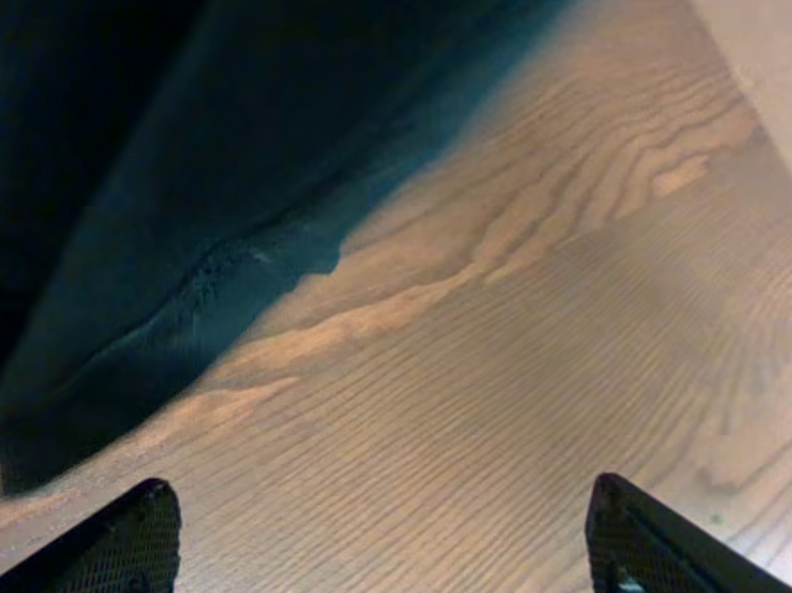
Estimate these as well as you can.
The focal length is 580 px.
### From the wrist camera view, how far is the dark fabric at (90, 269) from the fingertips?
19.2 centimetres

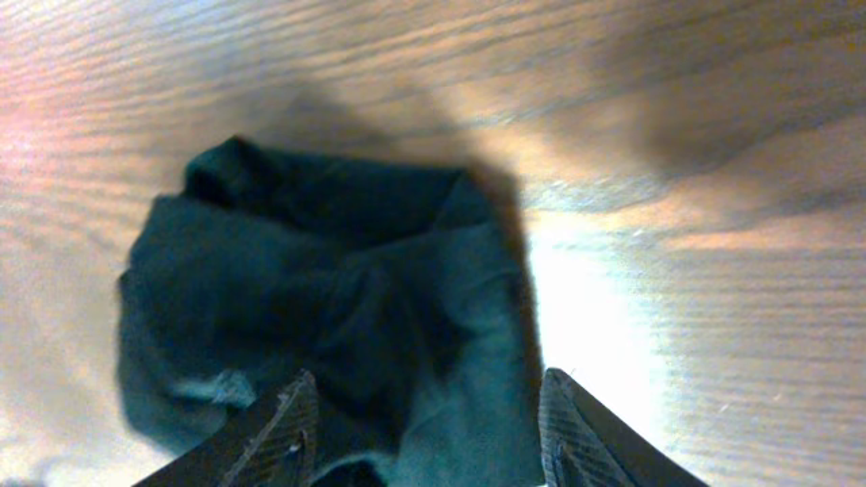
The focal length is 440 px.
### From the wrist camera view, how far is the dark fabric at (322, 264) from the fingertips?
8.7 centimetres

